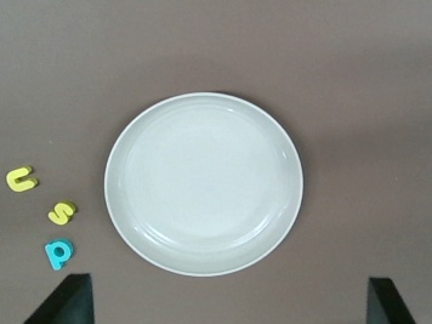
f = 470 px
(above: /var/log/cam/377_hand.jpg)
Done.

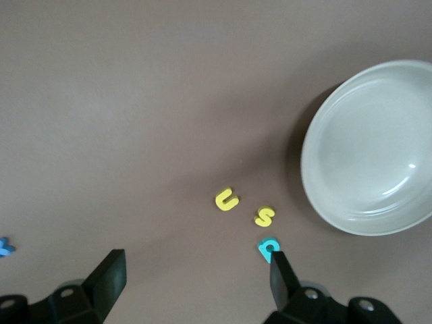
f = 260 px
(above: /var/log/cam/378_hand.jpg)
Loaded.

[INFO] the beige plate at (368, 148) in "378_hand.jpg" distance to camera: 307 mm.
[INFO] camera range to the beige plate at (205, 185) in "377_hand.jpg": 501 mm.
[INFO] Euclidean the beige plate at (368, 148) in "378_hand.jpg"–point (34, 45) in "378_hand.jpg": 381 mm.
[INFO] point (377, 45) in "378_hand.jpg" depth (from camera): 281 mm.
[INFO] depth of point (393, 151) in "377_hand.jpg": 488 mm.
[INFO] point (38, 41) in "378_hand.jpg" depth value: 262 mm.
